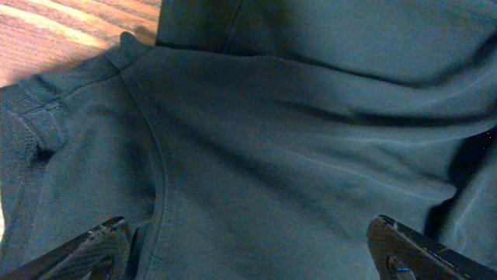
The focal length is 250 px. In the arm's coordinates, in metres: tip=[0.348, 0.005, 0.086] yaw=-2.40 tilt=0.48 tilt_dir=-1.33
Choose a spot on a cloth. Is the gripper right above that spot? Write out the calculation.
Cloth: pixel (247, 141)
Going straight down, the gripper lands at: (217, 180)
Error right in the image ≈ 0.023 m
Error up in the image ≈ 0.029 m
Image right, in the arm's axes = (cos(yaw), sin(yaw)) = (cos(-2.40), sin(-2.40)) = (-0.737, -0.675)
Image up, in the arm's axes = (-sin(yaw), cos(yaw)) = (0.675, -0.737)
Move = error right × image right + error up × image up = 0.023 × (-0.737, -0.675) + 0.029 × (0.675, -0.737) = (0.003, -0.037) m
New position = tip + move = (0.348, 0.005) + (0.003, -0.037) = (0.351, -0.032) m
Length of the move = √(0.003² + (-0.037)²) = 0.037 m
Lined up (within 0.02 m)? 0.037 ≥ 0.02, so no
